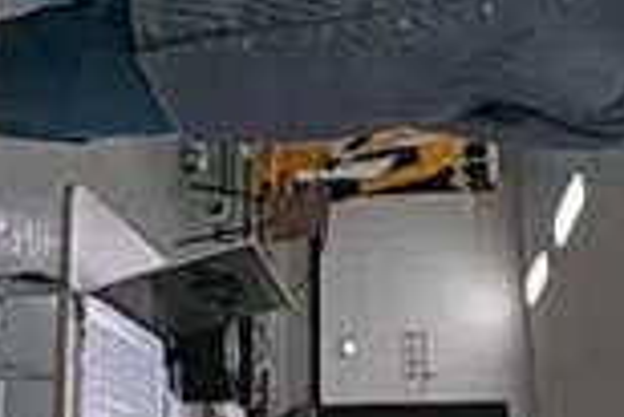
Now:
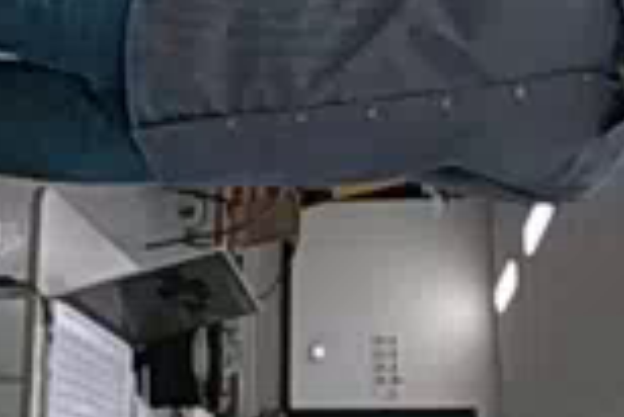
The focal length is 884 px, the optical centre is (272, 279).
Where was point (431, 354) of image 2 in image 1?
[462, 348]
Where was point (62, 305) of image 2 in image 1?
[94, 301]
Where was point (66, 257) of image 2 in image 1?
[97, 254]
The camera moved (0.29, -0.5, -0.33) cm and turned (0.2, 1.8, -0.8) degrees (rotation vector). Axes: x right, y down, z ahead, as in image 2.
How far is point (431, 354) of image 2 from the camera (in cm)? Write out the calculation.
Match in image 1: (462, 348)
Lens distortion: small
Corrected for the turn = (462, 348) rotated by (-0.2, -1.8, 0.8) degrees = (432, 353)
Shift in x = 432 - 431 = 1 px, too small to triangulate
Depth ≈ 729.0 cm
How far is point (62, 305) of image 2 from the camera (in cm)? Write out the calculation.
Match in image 1: (94, 301)
Lens distortion: small
Corrected for the turn = (94, 301) rotated by (-0.2, -1.8, 0.8) degrees = (65, 302)
Shift in x = 65 - 62 = 3 px, too small to triangulate
Depth ≈ 114.3 cm
